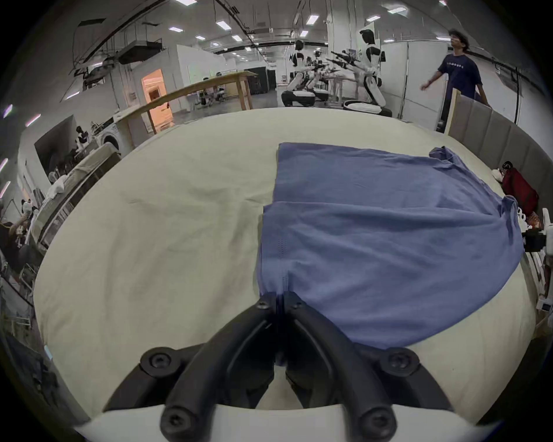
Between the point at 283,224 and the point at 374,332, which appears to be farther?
the point at 283,224

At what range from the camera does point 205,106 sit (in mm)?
5128

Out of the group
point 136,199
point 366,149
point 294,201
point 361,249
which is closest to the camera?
point 361,249

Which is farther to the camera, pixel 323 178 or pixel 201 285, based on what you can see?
pixel 323 178

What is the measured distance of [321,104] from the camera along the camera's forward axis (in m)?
3.16

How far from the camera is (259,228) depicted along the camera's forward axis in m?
0.18

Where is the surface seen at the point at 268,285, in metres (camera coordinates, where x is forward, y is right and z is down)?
(0.143, -0.007, 0.058)

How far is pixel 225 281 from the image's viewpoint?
0.14m

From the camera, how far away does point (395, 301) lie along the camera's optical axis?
0.408 feet

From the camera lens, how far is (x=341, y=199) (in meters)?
0.22

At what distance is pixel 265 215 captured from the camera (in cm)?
19.5

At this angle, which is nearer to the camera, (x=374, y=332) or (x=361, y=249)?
(x=374, y=332)

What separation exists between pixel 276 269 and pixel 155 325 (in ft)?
0.44

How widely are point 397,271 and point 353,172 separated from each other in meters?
0.20

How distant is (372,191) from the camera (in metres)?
0.23

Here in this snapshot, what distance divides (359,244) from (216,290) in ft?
0.52

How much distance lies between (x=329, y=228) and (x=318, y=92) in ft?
15.71

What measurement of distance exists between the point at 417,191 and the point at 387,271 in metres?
0.20

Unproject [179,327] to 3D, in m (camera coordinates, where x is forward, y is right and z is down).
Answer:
(0.111, -0.086, 0.094)

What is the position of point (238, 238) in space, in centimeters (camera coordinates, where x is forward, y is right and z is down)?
(17.6, -4.1, 1.9)

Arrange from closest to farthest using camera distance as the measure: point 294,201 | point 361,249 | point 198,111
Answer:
point 361,249, point 294,201, point 198,111

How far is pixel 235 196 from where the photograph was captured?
22.7cm

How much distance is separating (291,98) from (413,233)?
3.65m
